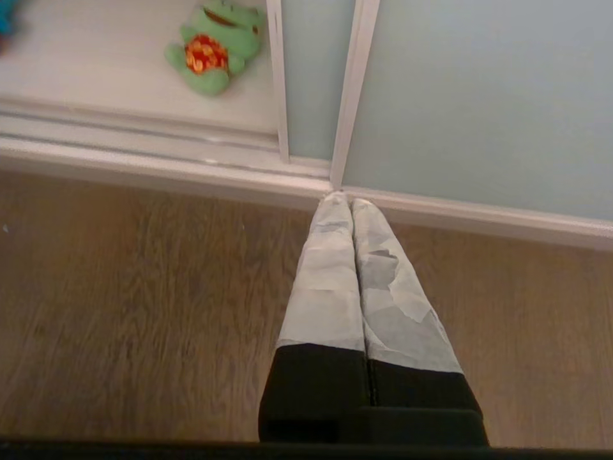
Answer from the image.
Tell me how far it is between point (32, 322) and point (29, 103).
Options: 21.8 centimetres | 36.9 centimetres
36.9 centimetres
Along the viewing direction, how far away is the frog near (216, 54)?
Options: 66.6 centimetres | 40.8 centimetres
66.6 centimetres
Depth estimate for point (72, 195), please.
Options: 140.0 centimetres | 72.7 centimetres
72.7 centimetres
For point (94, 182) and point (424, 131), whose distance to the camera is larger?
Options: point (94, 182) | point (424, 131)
point (94, 182)
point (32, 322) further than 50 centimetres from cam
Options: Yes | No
Yes
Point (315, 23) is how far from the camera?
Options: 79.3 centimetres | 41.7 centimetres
41.7 centimetres
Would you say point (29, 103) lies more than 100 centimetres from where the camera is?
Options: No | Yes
No
